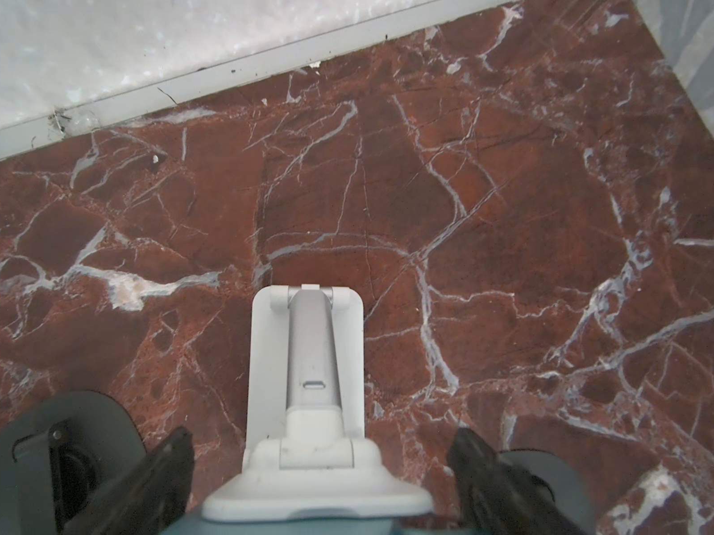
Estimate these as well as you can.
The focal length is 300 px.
Query: Is the spot at 308,118 nearer to the camera than the white folding phone stand near 308,342, or the other way round?
Result: The white folding phone stand near 308,342.
Query: Say the depth of the spot at 612,232. I need it in cm.
Result: 24.0 centimetres.
Query: The spot at 561,395: how much farther than the spot at 100,185, in cm?
Result: 4.2 centimetres.
Query: How far away does the spot at 163,61 sit from the point where this was shot, in cm?
Result: 19.8 centimetres.
